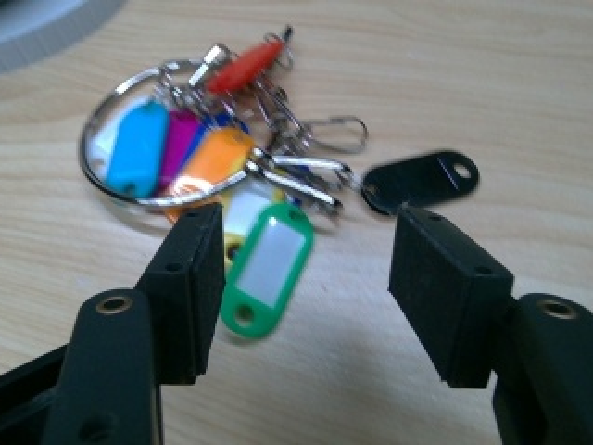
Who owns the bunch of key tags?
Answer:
Can't tell from the photo.
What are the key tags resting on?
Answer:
The key tags are resting on a light wood-grain surface.
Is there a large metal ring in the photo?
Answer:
Yes, there is a large silver-coloured metal ring.
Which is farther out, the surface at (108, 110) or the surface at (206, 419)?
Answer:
The surface at (108, 110)
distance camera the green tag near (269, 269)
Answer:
About 13.1 cm
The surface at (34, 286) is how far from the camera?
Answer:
About 13.4 cm
